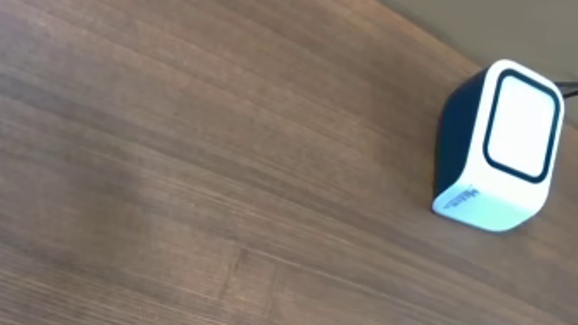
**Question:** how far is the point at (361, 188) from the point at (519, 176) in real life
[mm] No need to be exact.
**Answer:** 129 millimetres

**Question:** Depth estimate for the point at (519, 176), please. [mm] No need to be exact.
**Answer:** 437 millimetres

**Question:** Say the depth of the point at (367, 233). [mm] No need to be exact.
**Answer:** 436 millimetres

